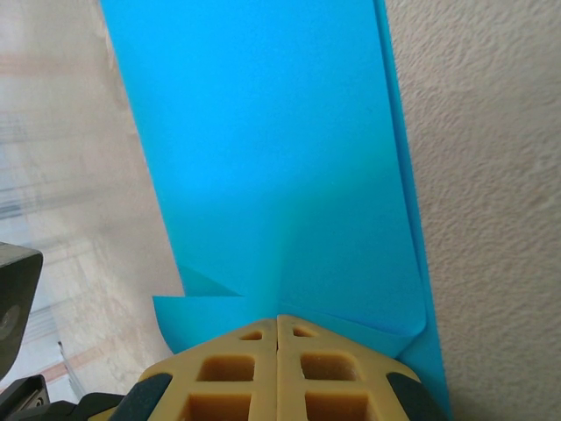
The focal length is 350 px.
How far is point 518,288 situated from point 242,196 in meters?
0.064

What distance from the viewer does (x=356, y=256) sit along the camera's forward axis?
0.230 ft

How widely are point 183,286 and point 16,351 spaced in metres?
0.058

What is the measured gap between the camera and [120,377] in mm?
277

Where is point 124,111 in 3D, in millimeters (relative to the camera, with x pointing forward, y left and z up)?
(137, 61, 38)

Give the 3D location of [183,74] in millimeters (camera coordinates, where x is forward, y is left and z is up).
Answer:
(100, 28, 39)

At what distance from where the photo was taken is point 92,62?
0.150 m

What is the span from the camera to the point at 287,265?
87 millimetres

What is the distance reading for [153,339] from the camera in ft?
0.606

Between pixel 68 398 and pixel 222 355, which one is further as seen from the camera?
pixel 68 398

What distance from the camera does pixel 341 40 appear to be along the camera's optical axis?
0.196 ft

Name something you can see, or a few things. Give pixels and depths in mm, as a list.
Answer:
- paper (272,158): 81 mm

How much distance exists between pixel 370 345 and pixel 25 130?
365mm

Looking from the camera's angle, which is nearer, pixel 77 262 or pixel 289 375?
pixel 289 375

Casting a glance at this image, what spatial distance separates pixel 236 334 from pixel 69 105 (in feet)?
0.586

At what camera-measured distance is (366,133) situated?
0.061 meters

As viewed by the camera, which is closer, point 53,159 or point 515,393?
point 515,393

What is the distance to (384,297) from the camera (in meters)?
0.067
